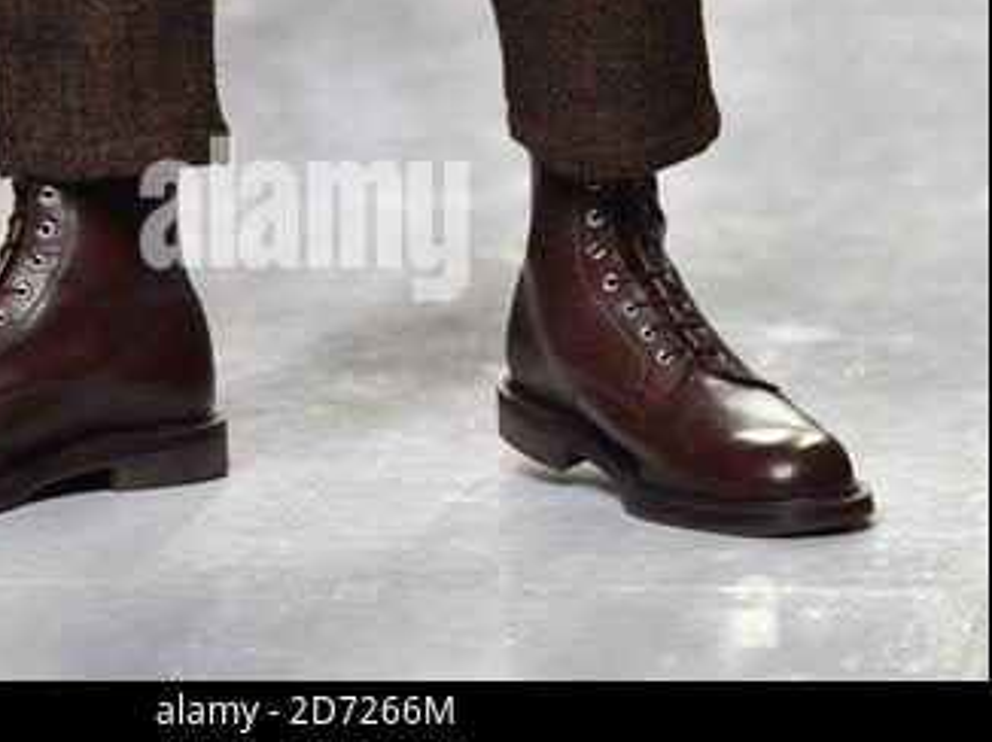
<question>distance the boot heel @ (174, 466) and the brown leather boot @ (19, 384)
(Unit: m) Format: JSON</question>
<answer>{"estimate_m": 0.11}</answer>
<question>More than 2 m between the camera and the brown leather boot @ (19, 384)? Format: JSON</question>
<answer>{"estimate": true}</answer>
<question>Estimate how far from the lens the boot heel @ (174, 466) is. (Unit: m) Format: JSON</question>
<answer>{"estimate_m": 2.78}</answer>
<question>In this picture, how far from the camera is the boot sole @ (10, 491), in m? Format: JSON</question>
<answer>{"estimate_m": 2.73}</answer>
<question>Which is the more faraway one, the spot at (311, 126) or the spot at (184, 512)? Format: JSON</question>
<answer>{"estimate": "spot at (311, 126)"}</answer>
